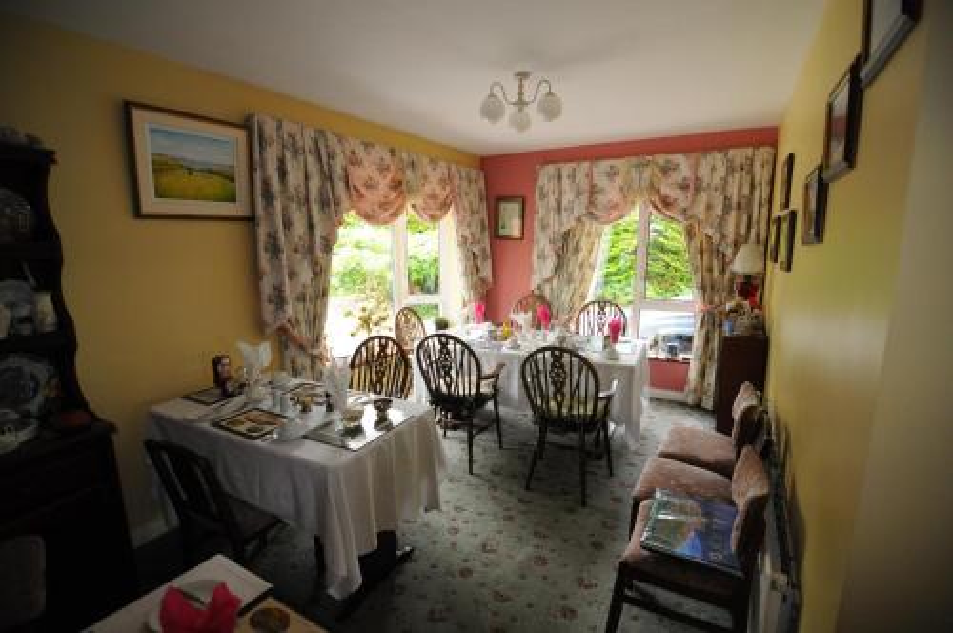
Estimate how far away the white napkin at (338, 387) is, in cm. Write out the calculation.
Opposite edges: (337, 360), (334, 411)
Actual size ≈ 24.4 cm
Size in pixels = sqrt((337 - 334)^2 + (411 - 360)^2) = 51 px
Focal length ≈ 410 px
Distance = focal length * actual size / size in pixels = 410 * 24.4 / 51 = 196.2 cm
